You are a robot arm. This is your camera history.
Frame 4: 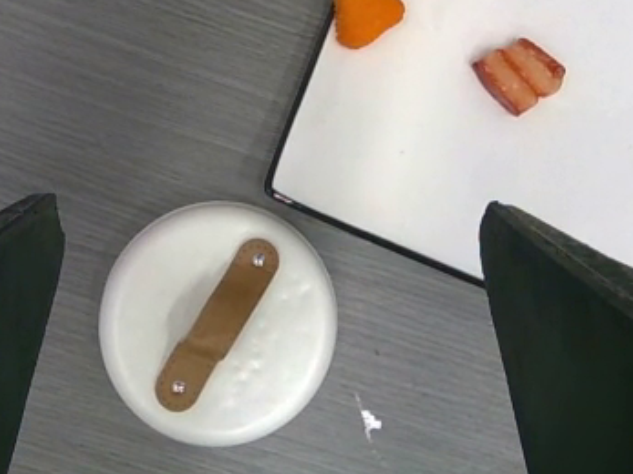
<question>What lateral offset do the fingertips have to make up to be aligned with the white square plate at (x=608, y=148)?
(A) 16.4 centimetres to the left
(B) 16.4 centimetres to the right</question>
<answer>(B) 16.4 centimetres to the right</answer>
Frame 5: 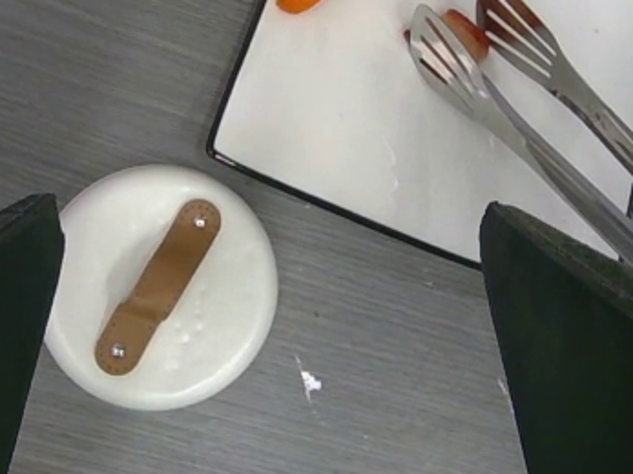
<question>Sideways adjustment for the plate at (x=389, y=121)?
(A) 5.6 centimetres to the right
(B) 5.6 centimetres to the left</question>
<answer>(A) 5.6 centimetres to the right</answer>
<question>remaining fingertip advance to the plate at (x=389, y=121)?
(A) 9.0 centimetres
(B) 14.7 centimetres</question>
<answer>(B) 14.7 centimetres</answer>
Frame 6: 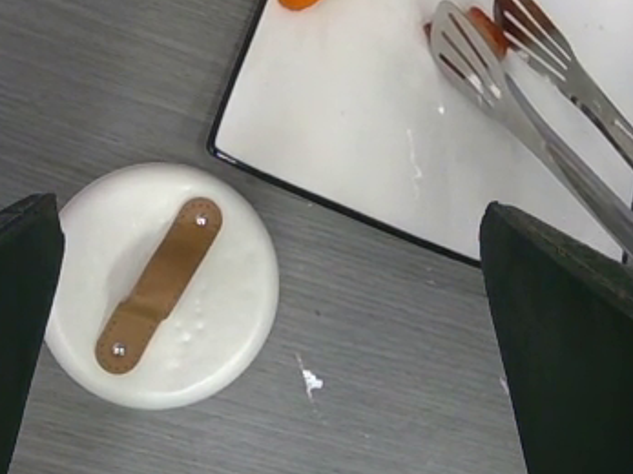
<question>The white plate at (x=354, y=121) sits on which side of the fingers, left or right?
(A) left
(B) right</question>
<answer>(B) right</answer>
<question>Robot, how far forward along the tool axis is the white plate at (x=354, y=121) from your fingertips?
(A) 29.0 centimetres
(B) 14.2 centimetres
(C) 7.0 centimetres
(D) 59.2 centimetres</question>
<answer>(B) 14.2 centimetres</answer>
